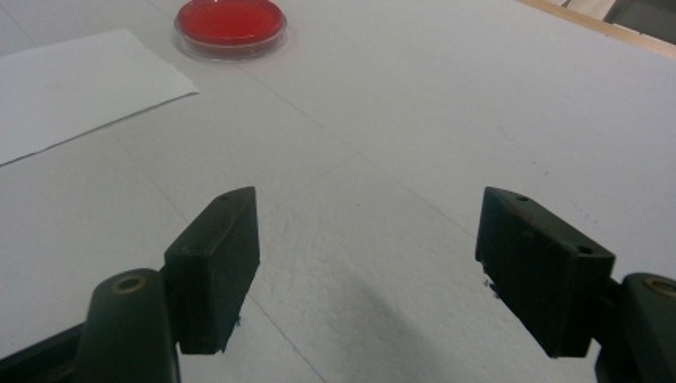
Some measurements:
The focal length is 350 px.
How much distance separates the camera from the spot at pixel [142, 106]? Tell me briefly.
Depth: 20.4 centimetres.

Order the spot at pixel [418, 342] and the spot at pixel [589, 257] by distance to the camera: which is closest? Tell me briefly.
Looks like the spot at pixel [589, 257].

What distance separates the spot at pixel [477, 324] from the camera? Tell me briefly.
It's about 13.6 centimetres away.

